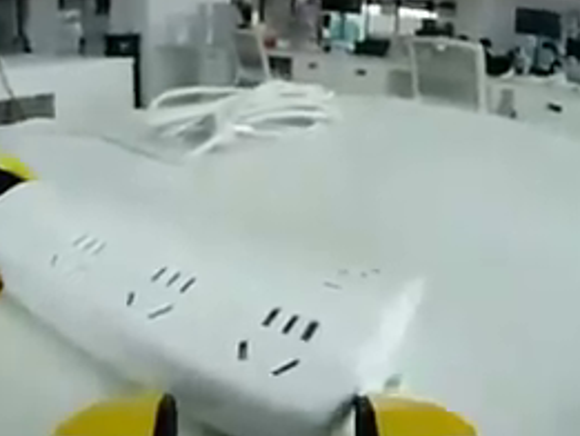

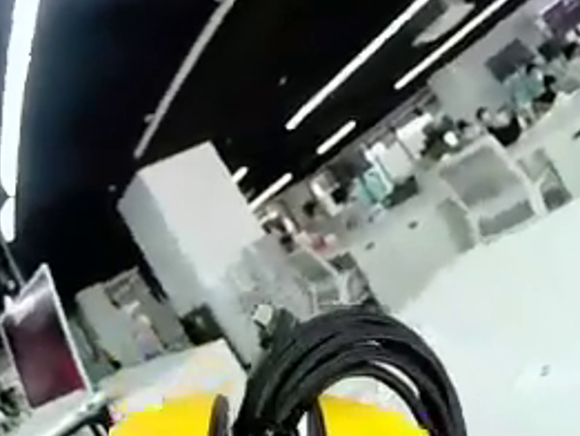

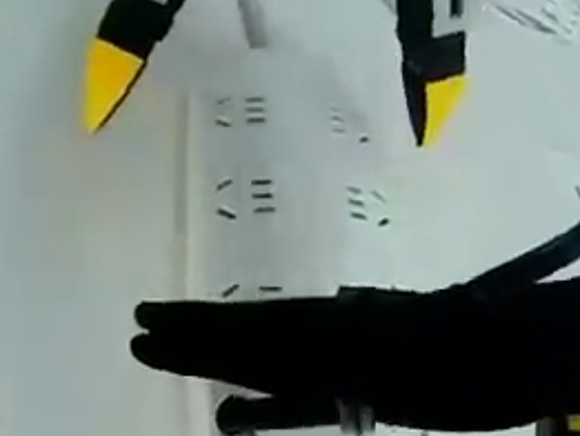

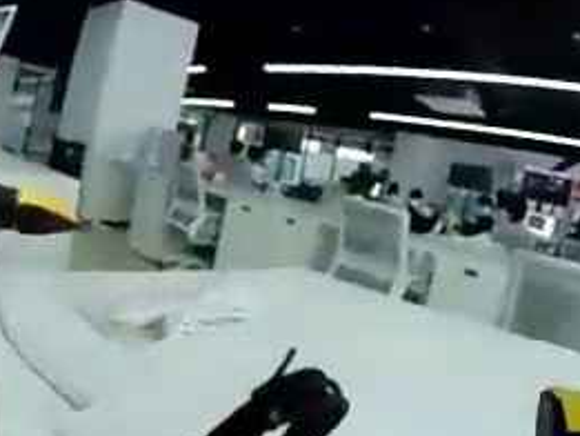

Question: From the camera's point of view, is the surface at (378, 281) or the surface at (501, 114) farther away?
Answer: The surface at (501, 114)

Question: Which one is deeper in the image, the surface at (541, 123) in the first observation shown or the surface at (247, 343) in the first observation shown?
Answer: The surface at (541, 123) in the first observation shown

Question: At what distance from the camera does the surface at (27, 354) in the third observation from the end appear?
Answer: About 83.8 cm

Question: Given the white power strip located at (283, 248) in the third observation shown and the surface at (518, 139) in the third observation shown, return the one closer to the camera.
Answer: The white power strip located at (283, 248) in the third observation shown

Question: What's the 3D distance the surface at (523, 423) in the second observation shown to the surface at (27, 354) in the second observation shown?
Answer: About 89.5 cm

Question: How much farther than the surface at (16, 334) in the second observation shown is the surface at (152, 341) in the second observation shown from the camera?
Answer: About 452.0 cm

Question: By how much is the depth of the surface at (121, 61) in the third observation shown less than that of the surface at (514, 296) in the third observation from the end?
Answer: 47.5 cm

